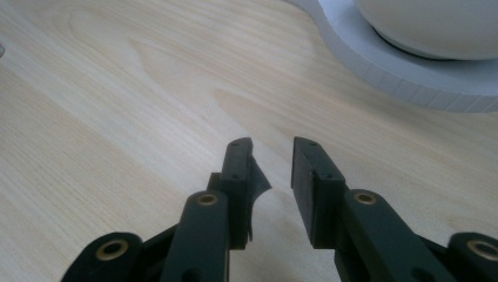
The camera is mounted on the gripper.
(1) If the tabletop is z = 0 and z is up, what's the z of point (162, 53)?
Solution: 0.0 cm
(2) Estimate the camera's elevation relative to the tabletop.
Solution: 12.9 cm
